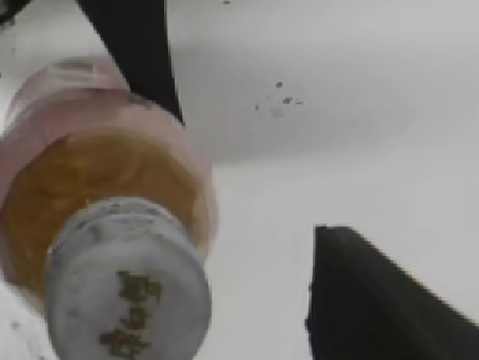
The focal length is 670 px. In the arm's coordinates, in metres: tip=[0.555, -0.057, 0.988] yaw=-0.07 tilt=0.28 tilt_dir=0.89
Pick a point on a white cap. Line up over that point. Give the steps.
White cap: pixel (127, 304)
Where the gripper would land: (150, 280)
Error right in the picture ≈ -0.004 m
Error up in the picture ≈ -0.004 m
Picture right, in the arm's axes = (cos(yaw), sin(yaw)) = (cos(-0.07), sin(-0.07)) = (0.998, -0.070)
Picture up, in the arm's axes = (-sin(yaw), cos(yaw)) = (0.070, 0.998)
Move = error right × picture right + error up × picture up = -0.004 × (0.998, -0.070) + (-0.004) × (0.070, 0.998) = (-0.004, -0.004) m
Target = tip + move = (0.555, -0.057) + (-0.004, -0.004) = (0.551, -0.061) m
Length of the move = √((-0.004)² + (-0.004)²) = 0.006 m
Lined up before moving (within 0.02 m)? 0.006 < 0.02, so yes
